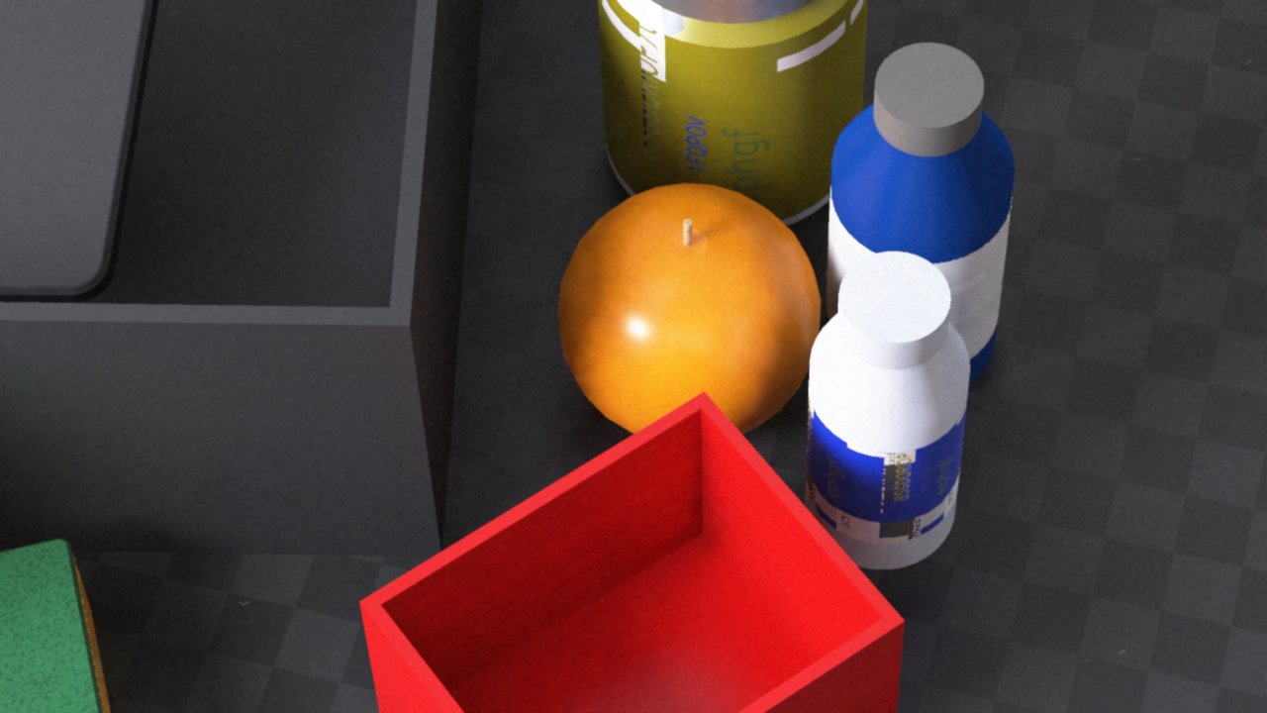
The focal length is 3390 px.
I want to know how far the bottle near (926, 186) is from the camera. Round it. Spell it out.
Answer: ninety-four centimetres
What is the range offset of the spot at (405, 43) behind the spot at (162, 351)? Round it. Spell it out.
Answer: nineteen centimetres
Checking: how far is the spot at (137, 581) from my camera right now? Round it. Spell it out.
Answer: ninety-nine centimetres
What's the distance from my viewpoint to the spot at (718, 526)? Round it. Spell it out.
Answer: ninety-eight centimetres
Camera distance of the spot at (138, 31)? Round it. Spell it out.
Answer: one hundred one centimetres
